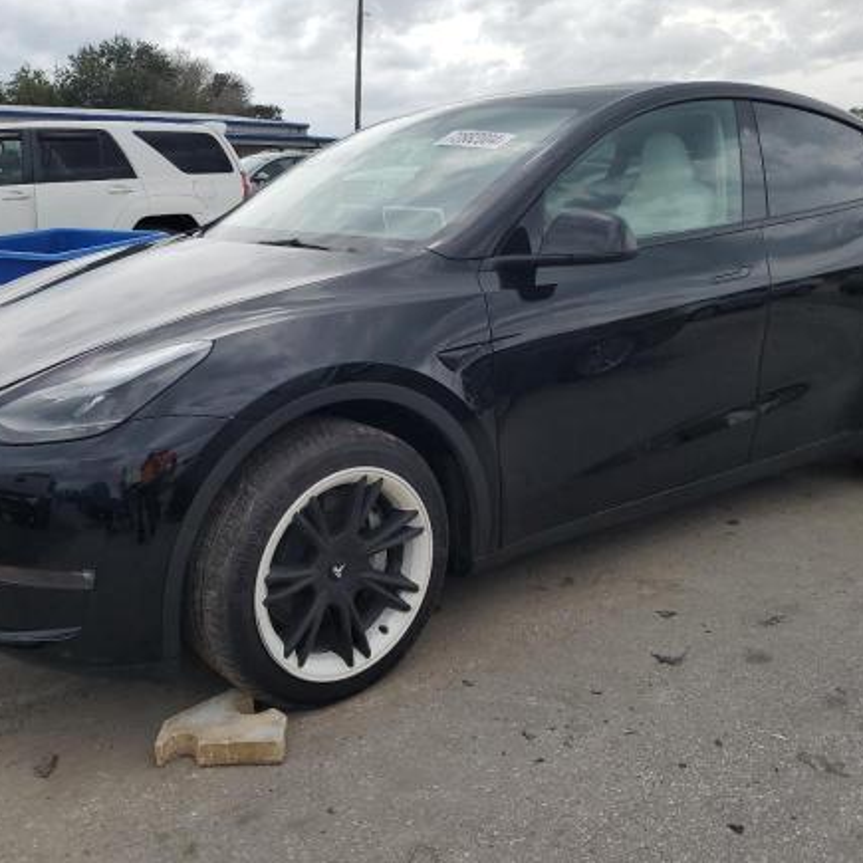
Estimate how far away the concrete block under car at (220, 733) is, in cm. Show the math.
Endpoints: (156, 734), (287, 729)
Real span ~ 30.9 cm
Span in the image = sqrt((287 - 156)**2 + (734 - 729)**2) = 131 px
Focal length ~ 980 px
Distance from the camera = focal length * real span / span in the image = 980 * 30.9 / 131 = 231.2 cm
